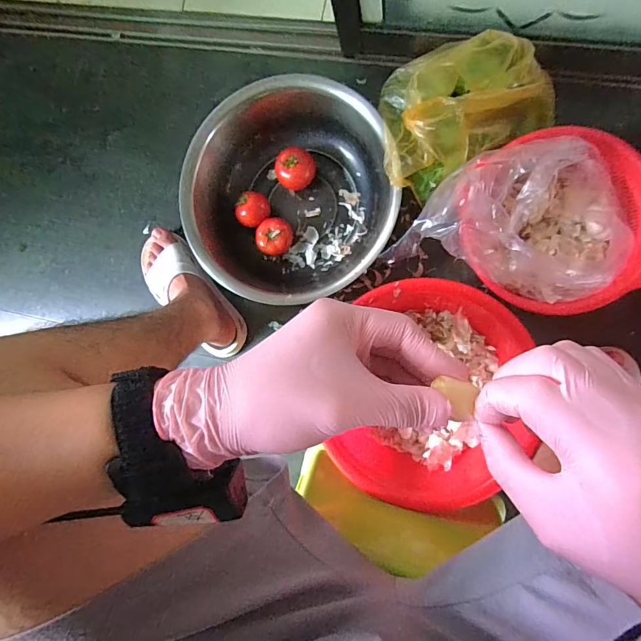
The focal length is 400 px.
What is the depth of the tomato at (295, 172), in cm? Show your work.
Edge pixels: (295, 147), (295, 192)
True size ≈ 8.3 cm
Apparent size = 192 - 147 = 45 px
Distance from the camera = focal length * true size / apparent size = 400 * 8.3 / 45 = 73.8 cm
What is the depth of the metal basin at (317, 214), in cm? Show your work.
Edge pixels: (289, 74), (289, 306)
True size ≈ 42.2 cm
Apparent size = 306 - 74 = 232 px
Distance from the camera = focal length * true size / apparent size = 400 * 42.2 / 232 = 72.8 cm
